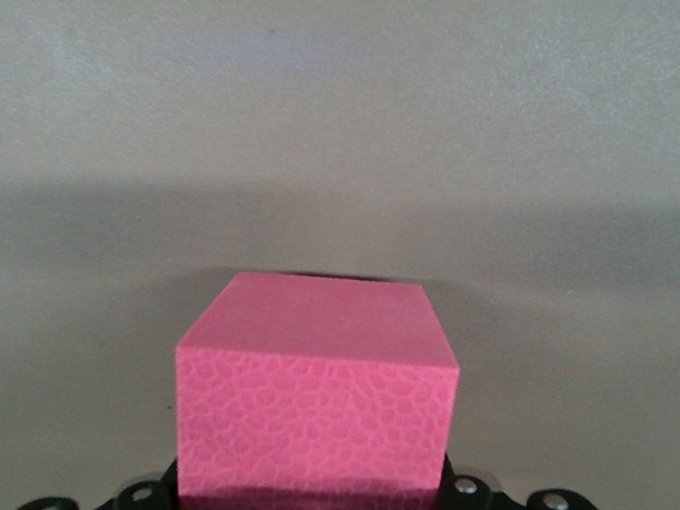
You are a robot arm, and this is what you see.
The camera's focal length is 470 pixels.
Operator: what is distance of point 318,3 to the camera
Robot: 15.4 centimeters
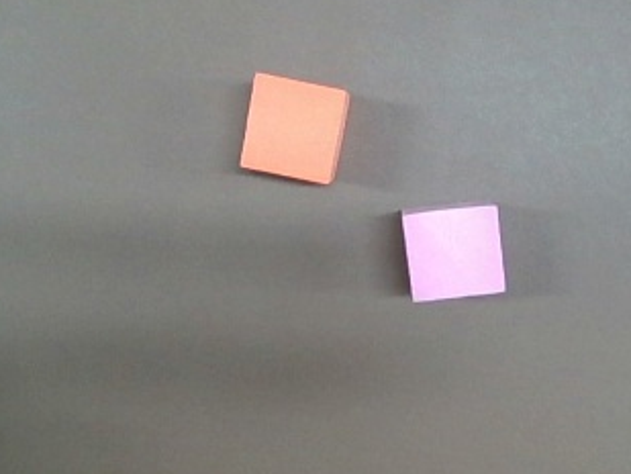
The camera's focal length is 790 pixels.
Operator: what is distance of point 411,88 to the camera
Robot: 56.7 centimeters
